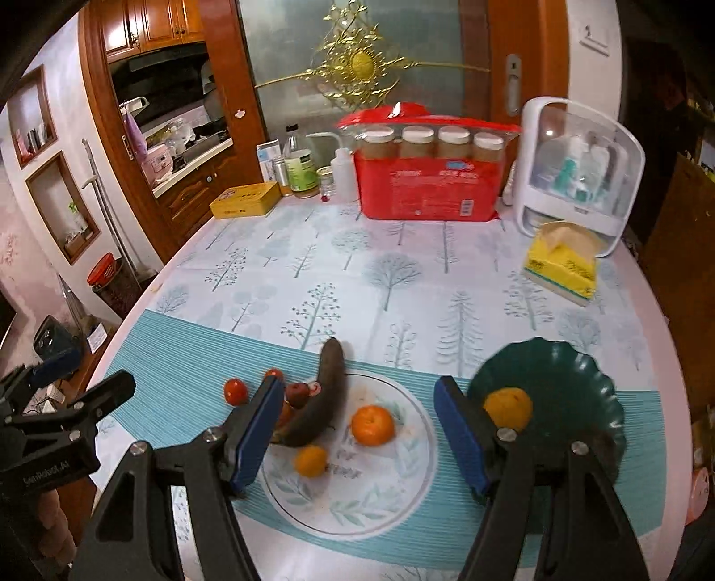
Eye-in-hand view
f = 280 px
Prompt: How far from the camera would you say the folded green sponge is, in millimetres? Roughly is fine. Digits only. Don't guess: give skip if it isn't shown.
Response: skip

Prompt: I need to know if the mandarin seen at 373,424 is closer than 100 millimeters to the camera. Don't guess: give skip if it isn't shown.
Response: no

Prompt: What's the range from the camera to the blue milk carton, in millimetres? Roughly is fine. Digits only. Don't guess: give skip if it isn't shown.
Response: skip

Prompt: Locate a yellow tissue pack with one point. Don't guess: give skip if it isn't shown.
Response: 563,267

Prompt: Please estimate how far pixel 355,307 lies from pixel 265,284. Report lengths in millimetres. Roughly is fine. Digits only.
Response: 171

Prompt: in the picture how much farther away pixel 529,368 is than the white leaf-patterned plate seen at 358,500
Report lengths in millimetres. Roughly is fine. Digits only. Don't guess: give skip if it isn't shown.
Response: 56

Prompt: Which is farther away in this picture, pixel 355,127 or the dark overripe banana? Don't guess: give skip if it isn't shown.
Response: pixel 355,127

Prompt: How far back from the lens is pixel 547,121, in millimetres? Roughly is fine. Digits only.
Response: 303

